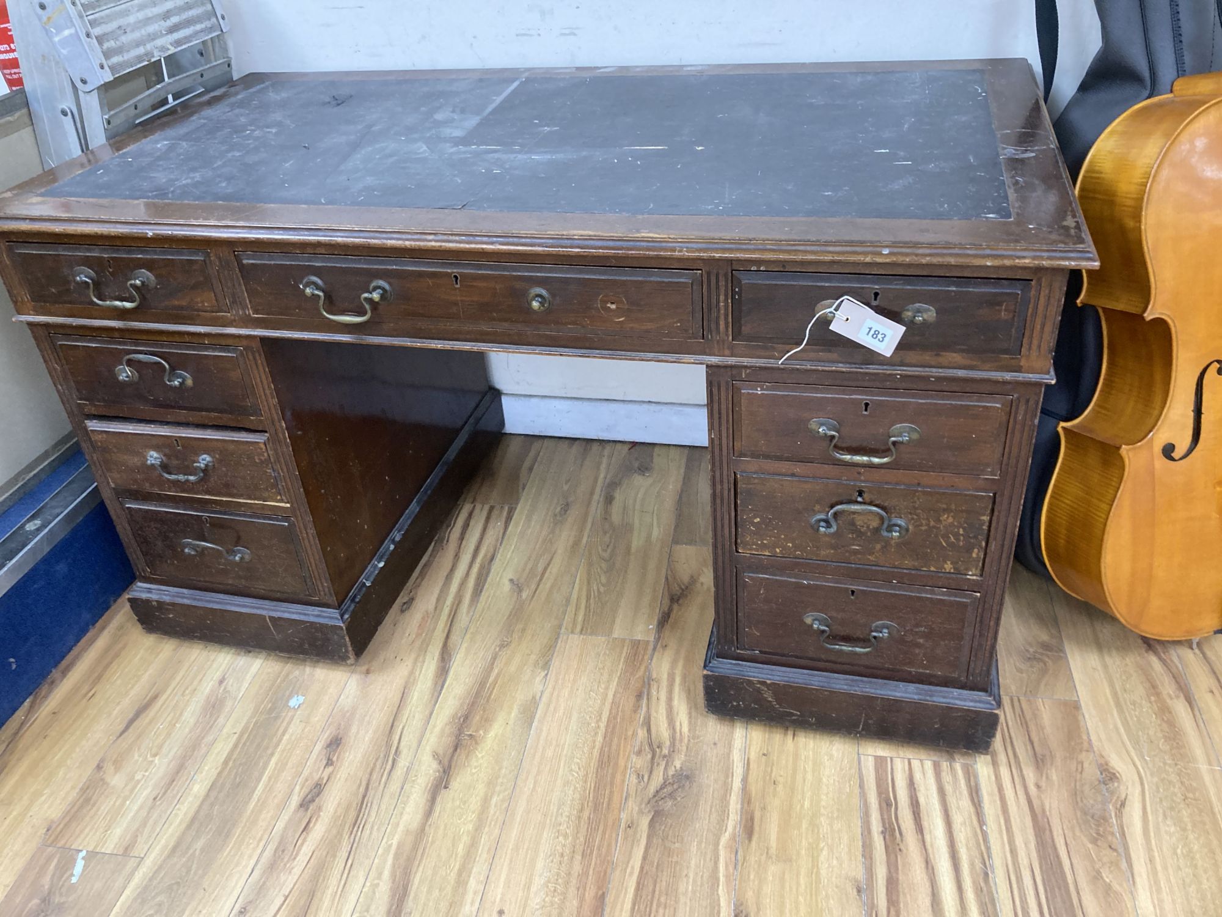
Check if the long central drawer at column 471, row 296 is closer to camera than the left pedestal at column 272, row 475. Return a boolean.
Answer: True
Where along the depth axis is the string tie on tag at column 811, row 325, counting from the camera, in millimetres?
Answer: Roughly 1629 millimetres
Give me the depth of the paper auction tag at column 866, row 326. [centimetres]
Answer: Roughly 159.8 centimetres
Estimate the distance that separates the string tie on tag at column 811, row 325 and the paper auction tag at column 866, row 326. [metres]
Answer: Roughly 0.065 metres
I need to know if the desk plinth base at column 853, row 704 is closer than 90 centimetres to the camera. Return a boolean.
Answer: False
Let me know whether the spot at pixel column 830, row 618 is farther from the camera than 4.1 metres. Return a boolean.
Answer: False
